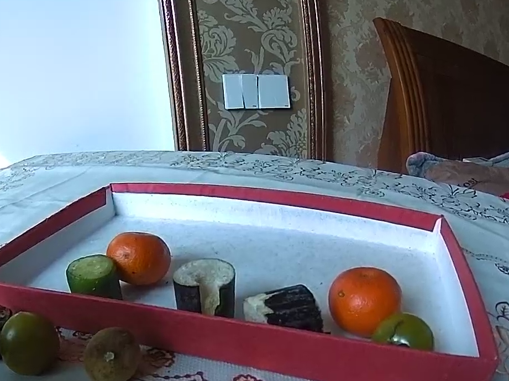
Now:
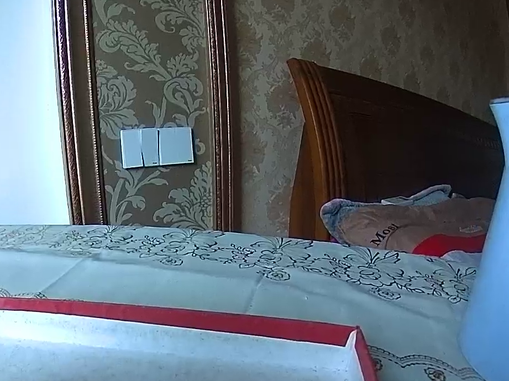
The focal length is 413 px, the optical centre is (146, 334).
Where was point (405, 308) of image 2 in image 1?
[480, 226]
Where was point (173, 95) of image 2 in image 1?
[270, 45]
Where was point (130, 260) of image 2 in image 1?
[247, 174]
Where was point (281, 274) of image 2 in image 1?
[377, 192]
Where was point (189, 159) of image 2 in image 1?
[285, 104]
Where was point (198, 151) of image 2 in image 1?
[293, 97]
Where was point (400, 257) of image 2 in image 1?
[477, 194]
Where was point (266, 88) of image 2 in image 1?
[354, 44]
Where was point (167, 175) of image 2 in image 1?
[265, 118]
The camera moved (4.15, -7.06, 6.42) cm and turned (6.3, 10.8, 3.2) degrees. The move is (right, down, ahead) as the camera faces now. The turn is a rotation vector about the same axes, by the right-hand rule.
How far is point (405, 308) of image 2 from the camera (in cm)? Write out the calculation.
Match in image 1: (480, 226)
Lens distortion: too large to triangulate
Depth ≈ 34.1 cm
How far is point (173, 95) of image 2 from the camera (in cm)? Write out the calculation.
Match in image 1: (270, 45)
Lens distortion: too large to triangulate
Depth ≈ 83.6 cm
